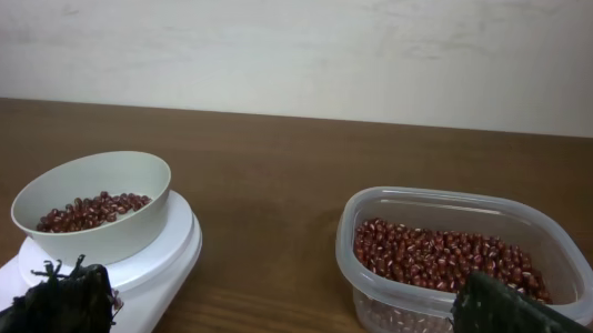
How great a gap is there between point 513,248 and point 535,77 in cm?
36.0

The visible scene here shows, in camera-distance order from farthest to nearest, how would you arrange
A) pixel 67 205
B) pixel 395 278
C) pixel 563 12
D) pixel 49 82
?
pixel 49 82
pixel 563 12
pixel 67 205
pixel 395 278

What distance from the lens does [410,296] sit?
0.219 metres

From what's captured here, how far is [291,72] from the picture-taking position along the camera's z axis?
0.598 metres

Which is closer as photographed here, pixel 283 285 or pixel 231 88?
pixel 283 285

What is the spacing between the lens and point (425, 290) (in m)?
0.219

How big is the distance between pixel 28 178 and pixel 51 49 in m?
0.326

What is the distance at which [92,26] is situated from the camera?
2.039 feet

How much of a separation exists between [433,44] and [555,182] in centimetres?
24.9

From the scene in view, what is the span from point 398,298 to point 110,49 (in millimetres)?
646

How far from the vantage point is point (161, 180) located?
12.80 inches

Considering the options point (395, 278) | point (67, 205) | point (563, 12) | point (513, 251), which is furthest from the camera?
point (563, 12)

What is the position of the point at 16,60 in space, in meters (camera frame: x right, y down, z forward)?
(-0.551, -0.208, 0.684)

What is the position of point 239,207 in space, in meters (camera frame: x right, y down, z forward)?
(-0.065, 0.046, 0.412)

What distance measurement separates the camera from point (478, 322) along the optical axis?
8.8 centimetres

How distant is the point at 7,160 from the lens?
0.504 metres

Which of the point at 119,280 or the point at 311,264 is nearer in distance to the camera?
the point at 119,280

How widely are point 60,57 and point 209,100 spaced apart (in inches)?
11.91

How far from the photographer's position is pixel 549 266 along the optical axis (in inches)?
10.36

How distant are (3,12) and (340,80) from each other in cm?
63.1

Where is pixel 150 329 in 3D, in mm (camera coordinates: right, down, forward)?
(-106, 118, 262)

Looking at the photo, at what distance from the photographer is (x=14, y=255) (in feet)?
1.127
